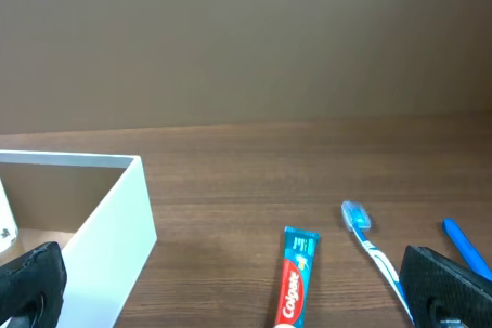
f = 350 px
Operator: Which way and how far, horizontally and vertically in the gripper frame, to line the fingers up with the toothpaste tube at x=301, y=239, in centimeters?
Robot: The in-plane displacement from the gripper axis to the toothpaste tube at x=301, y=239 amounts to 5.8 cm to the right and 17.0 cm down.
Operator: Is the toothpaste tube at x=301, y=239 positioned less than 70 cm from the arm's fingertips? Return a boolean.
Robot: True
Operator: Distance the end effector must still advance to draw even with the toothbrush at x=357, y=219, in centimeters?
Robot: Looks like 22.9 cm.
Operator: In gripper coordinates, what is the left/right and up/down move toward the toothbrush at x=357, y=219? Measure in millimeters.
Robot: To center the toothbrush at x=357, y=219 on the tool axis, the gripper moves 121 mm to the right and 168 mm down.
